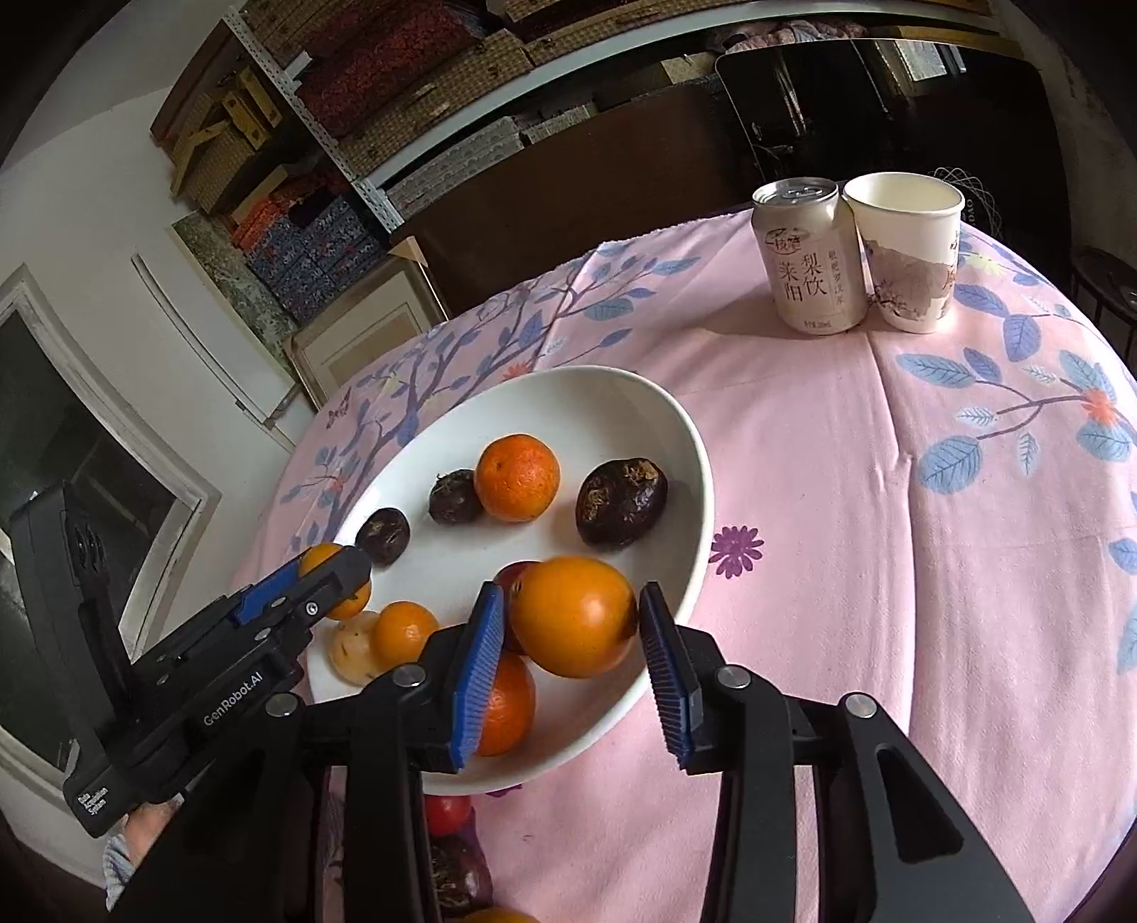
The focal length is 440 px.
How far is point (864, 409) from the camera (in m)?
0.18
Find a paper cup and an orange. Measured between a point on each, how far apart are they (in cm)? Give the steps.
Paper cup: pixel (906, 260), depth: about 15.7 cm
Orange: pixel (519, 472), depth: about 21.8 cm
Gap in the image plane: about 23.1 cm
Depth gap = 21.8 - 15.7 = 6.1 cm
Straight-line distance = sqrt(gap in the image plane^2 + depth gap^2) = sqrt(23.1^2 + 6.1^2) = 23.9 cm
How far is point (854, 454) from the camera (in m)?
0.17
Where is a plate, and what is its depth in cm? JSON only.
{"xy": [594, 414], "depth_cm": 25.7}
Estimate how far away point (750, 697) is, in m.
0.07
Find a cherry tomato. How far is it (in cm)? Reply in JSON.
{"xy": [448, 812], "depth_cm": 14.2}
